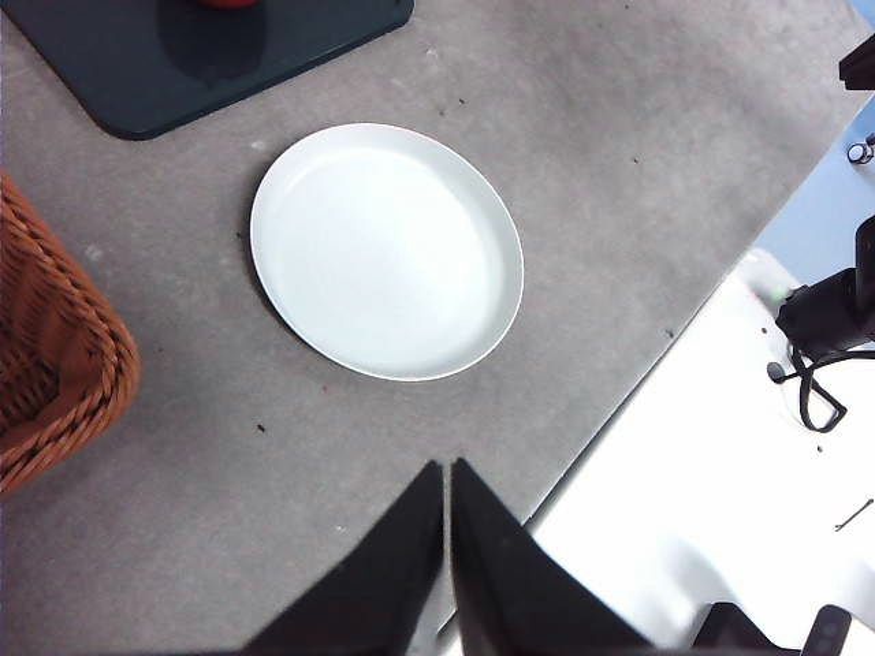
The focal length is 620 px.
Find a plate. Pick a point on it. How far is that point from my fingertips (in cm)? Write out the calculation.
Where the fingertips would meet: pixel (452, 477), depth: about 12.3 cm
Plate: pixel (387, 249), depth: about 42.4 cm
Ahead = object depth - fingertip depth = 42.4 - 12.3 = 30.1 cm
Right of the fingertips: about -4.2 cm
Down from the fingertips: about -8.4 cm
Distance = sqrt(ahead^2 + right^2 + down^2) = sqrt(30.1^2 + (-4.2)^2 + (-8.4)^2) = 31.5 cm
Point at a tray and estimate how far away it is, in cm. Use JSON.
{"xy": [192, 62], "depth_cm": 41.3}
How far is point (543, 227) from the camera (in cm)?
48.9
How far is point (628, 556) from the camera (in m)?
0.414
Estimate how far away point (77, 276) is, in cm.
28.7
